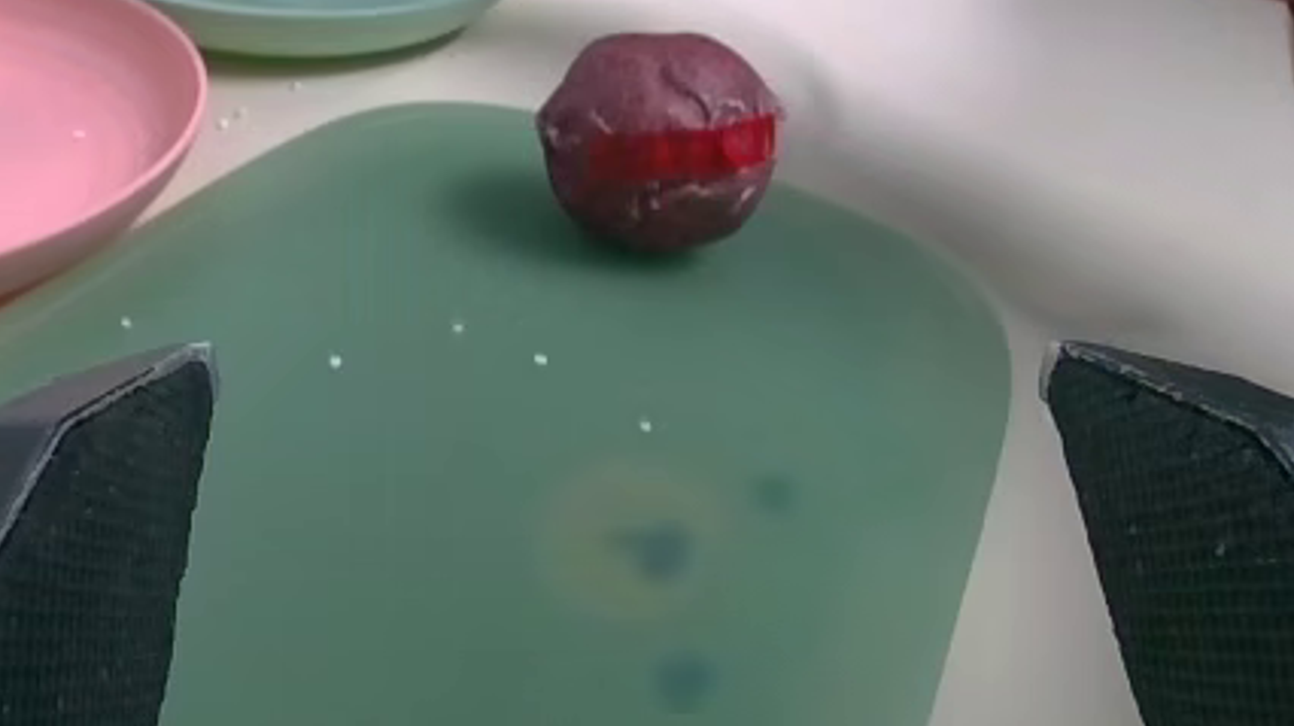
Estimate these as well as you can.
need width of the red ball
No need to be exact. Tell me briefly. -> I'd say 2 in.
